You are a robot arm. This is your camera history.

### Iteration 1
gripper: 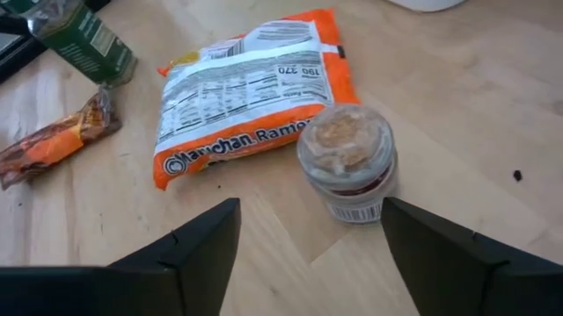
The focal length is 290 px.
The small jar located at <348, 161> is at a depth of 105 mm.
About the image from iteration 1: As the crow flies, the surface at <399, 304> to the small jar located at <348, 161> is 69 mm.
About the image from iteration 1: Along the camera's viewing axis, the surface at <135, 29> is 381 mm out.

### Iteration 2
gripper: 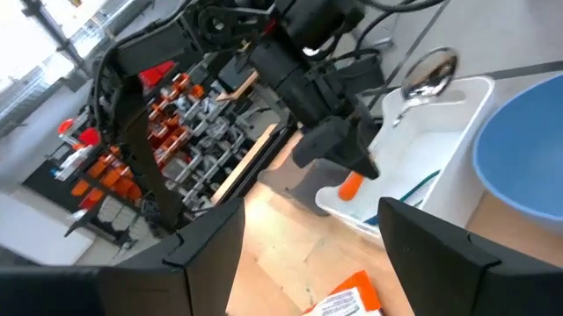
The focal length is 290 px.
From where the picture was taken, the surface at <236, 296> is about 463 mm away.
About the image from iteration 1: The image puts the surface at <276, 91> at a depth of 175 mm.
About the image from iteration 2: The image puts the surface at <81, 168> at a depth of 2239 mm.
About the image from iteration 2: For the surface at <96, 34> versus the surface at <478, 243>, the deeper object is the surface at <96, 34>.
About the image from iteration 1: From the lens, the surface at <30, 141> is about 274 mm away.
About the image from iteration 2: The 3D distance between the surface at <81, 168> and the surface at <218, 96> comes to 1230 mm.
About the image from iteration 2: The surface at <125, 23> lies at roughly 4195 mm from the camera.
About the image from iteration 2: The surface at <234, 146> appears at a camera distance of 2296 mm.
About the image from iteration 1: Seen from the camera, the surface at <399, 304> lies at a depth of 122 mm.
